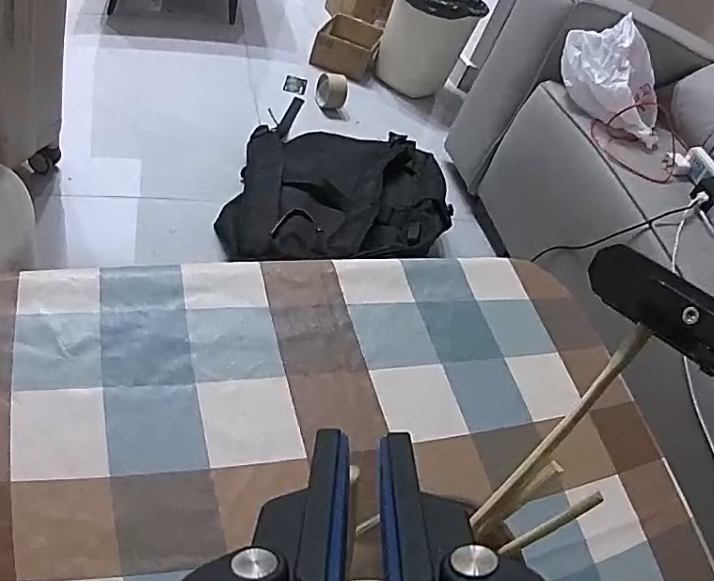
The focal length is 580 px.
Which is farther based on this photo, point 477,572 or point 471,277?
point 471,277

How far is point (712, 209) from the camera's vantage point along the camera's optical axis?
81.5 centimetres

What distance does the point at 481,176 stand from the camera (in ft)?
3.854

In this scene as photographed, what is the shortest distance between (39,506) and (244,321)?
0.199m

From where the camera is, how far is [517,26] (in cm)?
102.1

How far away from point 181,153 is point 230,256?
0.965 ft

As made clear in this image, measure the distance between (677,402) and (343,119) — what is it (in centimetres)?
94.8

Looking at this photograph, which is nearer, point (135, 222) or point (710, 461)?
point (710, 461)

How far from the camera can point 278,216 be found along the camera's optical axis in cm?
90.6

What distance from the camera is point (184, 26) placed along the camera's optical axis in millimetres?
1427

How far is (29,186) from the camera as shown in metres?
0.899

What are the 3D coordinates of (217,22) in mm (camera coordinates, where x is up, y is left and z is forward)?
(764, 394, 1494)

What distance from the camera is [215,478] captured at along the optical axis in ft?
1.104

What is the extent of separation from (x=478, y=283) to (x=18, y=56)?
0.696 metres

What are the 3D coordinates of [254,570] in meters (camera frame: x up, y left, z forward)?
(-0.040, 0.015, 0.075)

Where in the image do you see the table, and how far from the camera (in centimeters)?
[193,381], 37.5 centimeters

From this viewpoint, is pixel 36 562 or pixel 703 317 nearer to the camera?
pixel 703 317

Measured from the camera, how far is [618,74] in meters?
0.860
